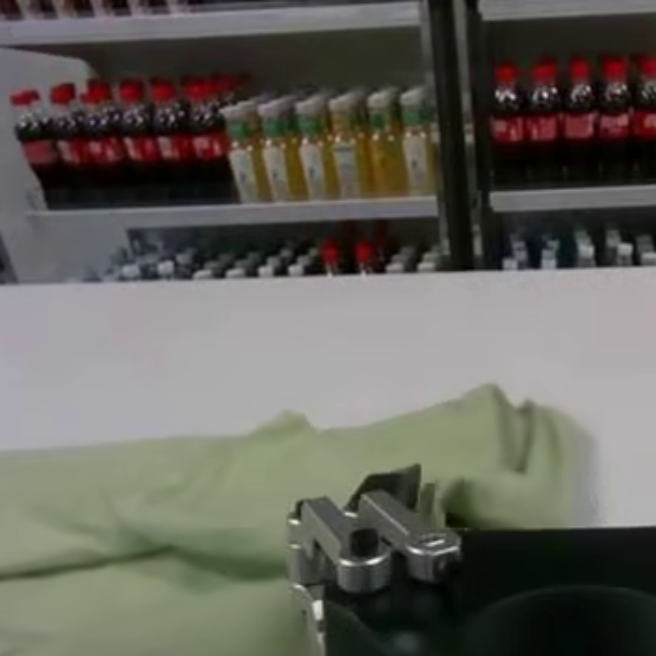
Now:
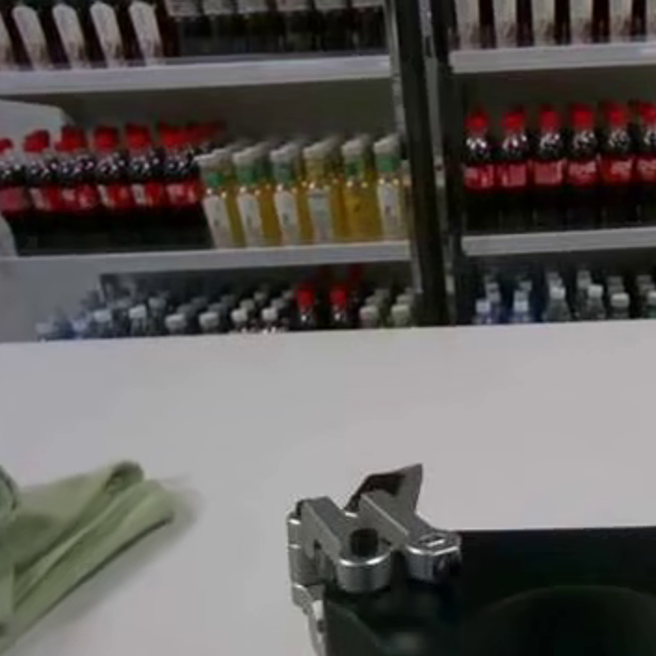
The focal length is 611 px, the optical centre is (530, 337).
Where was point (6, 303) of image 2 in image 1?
[38, 258]
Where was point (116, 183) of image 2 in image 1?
[142, 135]
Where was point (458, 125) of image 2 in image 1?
[486, 76]
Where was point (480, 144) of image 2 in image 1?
[509, 96]
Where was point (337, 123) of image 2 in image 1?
[362, 75]
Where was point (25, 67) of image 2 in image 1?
[49, 15]
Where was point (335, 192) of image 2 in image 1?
[361, 145]
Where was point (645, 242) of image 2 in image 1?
out of view
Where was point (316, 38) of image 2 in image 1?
out of view
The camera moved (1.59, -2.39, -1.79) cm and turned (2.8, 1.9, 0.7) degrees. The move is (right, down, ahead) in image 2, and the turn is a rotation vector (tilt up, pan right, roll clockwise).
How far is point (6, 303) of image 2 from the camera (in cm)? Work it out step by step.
Match in image 1: (38, 258)
Lens distortion: too large to triangulate
Estimated depth ≈ 132.7 cm
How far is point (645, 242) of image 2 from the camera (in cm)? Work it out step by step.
Match in image 1: out of view, so can't triangulate
Estimated depth ≈ 128.1 cm
